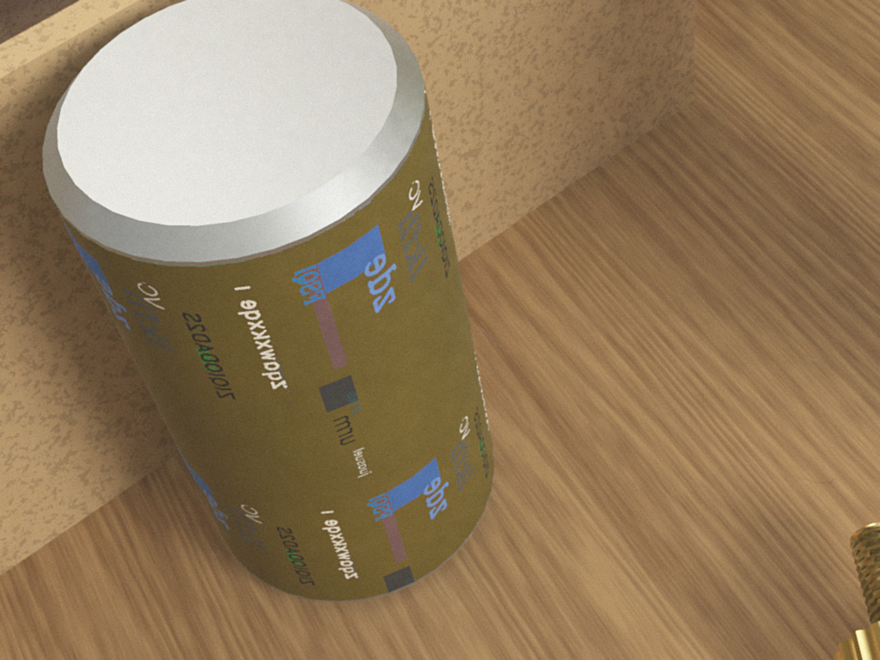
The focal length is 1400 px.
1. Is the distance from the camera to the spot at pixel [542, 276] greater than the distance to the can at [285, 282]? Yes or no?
yes
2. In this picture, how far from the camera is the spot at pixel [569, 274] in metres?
0.360
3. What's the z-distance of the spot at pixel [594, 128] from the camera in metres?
0.371
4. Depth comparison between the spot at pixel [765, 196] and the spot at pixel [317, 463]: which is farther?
spot at pixel [765, 196]
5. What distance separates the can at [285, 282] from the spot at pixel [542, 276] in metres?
0.147
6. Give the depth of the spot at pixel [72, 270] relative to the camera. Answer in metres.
0.285
